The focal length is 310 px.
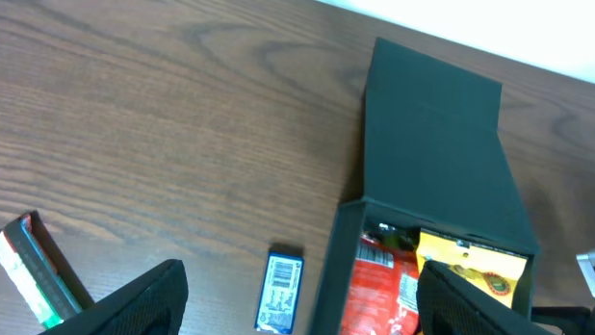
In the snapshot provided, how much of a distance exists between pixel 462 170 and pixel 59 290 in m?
0.436

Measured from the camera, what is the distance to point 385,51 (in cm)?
42.9

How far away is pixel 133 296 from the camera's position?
0.070 meters

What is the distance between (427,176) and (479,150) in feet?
0.354

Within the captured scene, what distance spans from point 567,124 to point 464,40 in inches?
7.93

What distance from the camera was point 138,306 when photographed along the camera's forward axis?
70 millimetres

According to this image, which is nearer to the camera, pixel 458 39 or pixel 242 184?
pixel 242 184

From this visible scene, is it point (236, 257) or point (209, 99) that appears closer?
point (236, 257)

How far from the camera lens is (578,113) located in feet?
1.550

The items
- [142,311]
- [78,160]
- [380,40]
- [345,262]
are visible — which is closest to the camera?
[142,311]

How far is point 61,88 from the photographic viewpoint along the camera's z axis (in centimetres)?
34.4

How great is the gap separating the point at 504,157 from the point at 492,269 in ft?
0.496

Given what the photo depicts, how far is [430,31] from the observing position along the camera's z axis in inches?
17.98

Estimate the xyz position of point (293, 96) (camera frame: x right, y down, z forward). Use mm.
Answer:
(-5, -89, 392)

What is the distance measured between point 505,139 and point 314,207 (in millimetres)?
299

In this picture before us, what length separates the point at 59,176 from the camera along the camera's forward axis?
1.073 feet

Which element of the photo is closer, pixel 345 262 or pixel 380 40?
pixel 345 262

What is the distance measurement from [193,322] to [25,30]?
0.372m

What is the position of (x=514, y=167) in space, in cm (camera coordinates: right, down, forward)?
(30.5, -0.1, 43.3)

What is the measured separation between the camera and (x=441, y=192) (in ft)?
1.081

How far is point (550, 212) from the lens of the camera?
0.430 m

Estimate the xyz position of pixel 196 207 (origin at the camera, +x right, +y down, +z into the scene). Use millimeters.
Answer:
(-111, 44, 346)

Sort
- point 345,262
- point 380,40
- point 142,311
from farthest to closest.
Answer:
point 380,40
point 345,262
point 142,311
